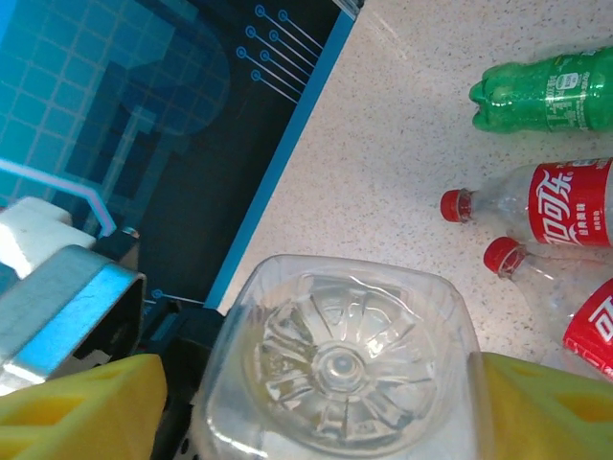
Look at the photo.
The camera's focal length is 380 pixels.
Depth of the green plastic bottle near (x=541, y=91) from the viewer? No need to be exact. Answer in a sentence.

The camera sees the green plastic bottle near (x=541, y=91) at a depth of 291mm.

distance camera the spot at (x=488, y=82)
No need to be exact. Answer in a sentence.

The spot at (x=488, y=82) sits 332mm from the camera.

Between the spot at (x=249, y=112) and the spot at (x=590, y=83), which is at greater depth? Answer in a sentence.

Of the two, the spot at (x=249, y=112) and the spot at (x=590, y=83), the farther is the spot at (x=249, y=112).

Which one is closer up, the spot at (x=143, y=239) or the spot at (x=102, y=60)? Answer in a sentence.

For the spot at (x=143, y=239) versus the spot at (x=102, y=60), closer to the camera is the spot at (x=102, y=60).

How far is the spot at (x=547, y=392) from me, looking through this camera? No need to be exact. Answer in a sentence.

Relative to the camera, the spot at (x=547, y=392) sits at a depth of 69mm.

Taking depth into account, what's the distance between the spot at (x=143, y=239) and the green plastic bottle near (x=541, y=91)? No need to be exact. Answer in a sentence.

The green plastic bottle near (x=541, y=91) lies at a distance from the spot at (x=143, y=239) of about 594mm.

